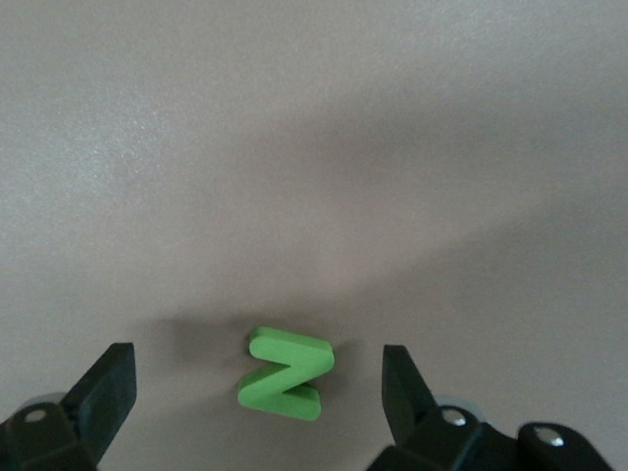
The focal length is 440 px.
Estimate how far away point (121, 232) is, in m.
0.164
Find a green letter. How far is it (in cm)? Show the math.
Position in the image: (287, 374)
Endpoints: (277, 413), (296, 333)
Apparent span = √((296 − 277)² + (413 − 333)²) = 82 px
Physical span ≈ 3.2 cm
Distance = focal length × physical span / apparent span = 440 × 3.2 / 82 = 17.2 cm
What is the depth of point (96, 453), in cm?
12.3
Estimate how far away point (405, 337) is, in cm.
16.8
